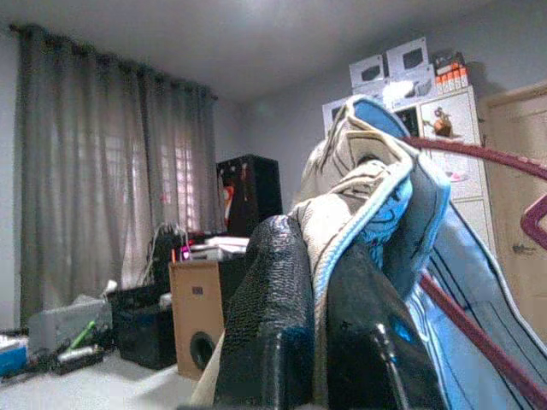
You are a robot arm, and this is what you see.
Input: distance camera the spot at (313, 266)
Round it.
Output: The camera is 7 centimeters from the spot at (313, 266).
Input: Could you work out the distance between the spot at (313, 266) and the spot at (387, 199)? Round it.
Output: approx 3 centimeters
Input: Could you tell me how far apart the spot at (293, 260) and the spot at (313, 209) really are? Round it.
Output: roughly 2 centimeters
